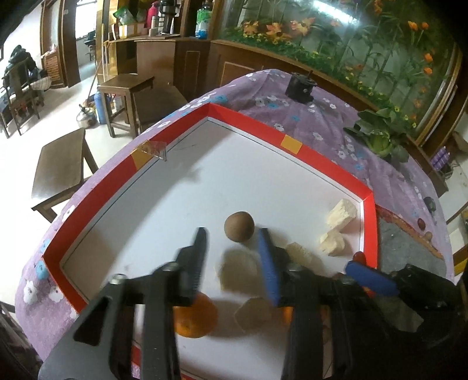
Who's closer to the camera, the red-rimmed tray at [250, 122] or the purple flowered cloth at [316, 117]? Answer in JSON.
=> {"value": "red-rimmed tray"}
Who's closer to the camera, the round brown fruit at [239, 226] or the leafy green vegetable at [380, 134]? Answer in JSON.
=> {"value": "round brown fruit"}
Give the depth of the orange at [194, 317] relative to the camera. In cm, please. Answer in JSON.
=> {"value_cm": 8.2}
